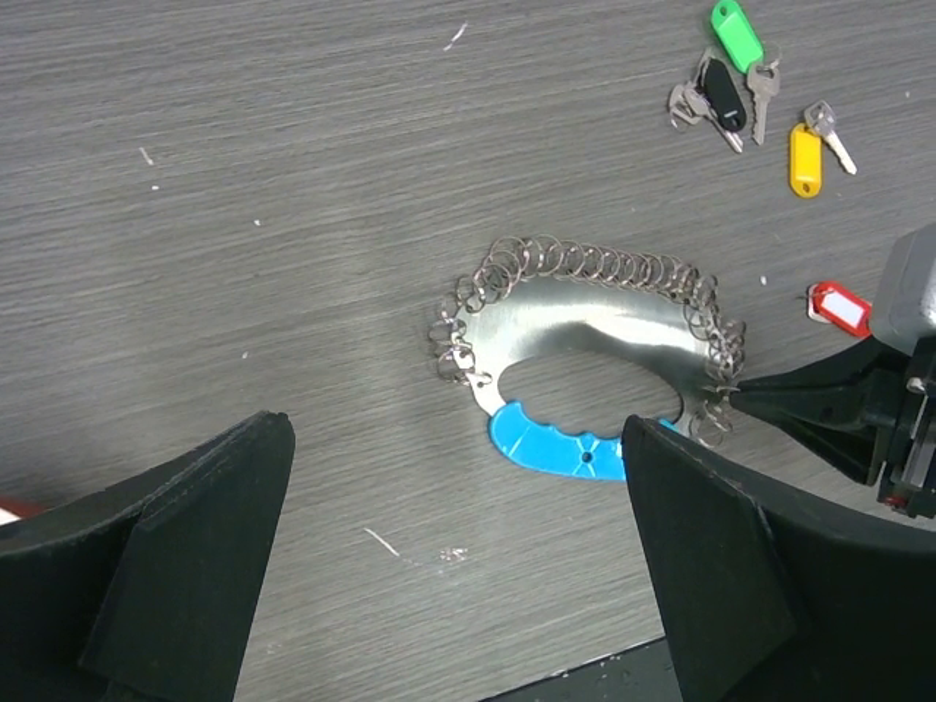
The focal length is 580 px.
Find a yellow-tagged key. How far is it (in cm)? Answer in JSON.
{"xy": [805, 142], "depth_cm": 36.4}
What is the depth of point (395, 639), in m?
0.309
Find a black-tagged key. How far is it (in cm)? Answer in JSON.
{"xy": [717, 84], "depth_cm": 35.4}
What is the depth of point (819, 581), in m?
0.068
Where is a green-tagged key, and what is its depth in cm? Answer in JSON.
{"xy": [729, 22], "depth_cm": 35.3}
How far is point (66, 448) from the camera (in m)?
0.288
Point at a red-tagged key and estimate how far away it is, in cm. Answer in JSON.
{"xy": [834, 303], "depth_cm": 35.9}
